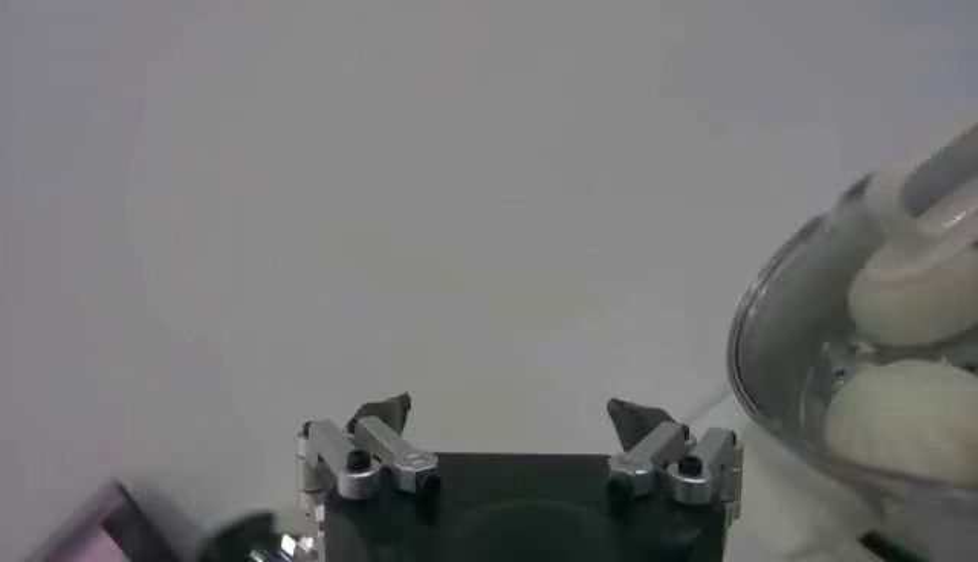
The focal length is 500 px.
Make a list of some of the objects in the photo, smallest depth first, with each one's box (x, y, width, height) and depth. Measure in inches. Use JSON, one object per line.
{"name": "white egg", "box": [848, 249, 130, 96], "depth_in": 11.6}
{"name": "metal pot", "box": [727, 179, 251, 381], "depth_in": 12.6}

